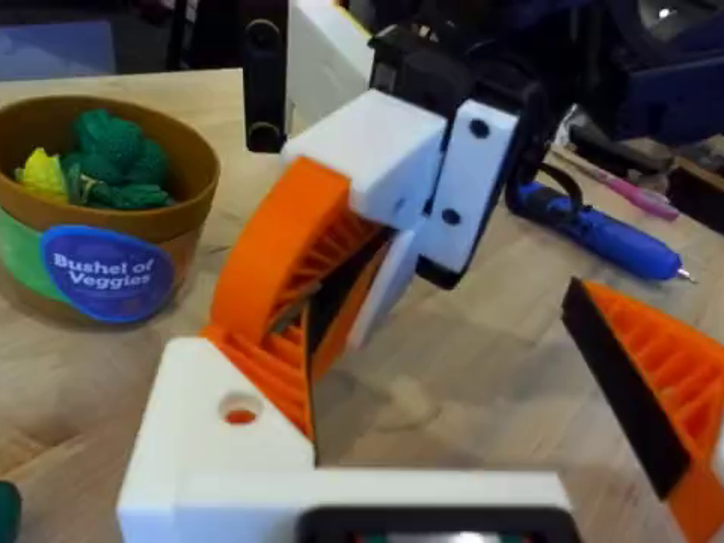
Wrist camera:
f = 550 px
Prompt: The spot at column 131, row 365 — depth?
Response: 322 mm.

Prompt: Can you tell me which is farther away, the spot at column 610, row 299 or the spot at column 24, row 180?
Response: The spot at column 24, row 180.

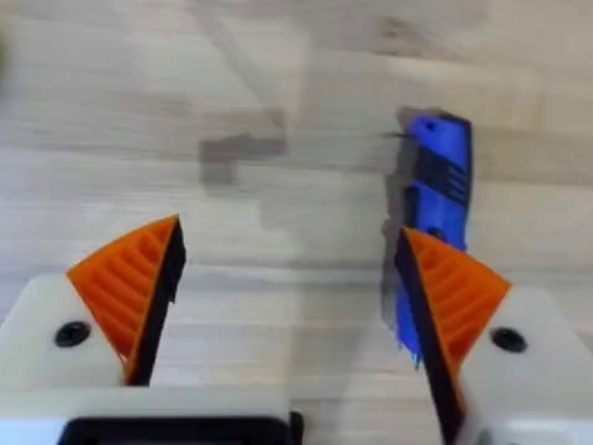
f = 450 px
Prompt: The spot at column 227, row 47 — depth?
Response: 328 mm.

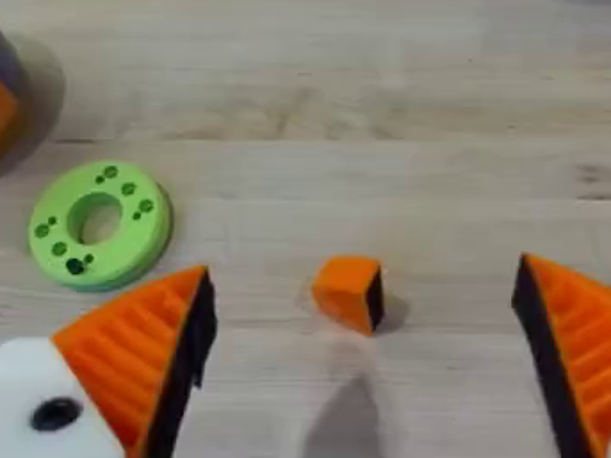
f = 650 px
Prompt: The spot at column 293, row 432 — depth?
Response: 389 mm.

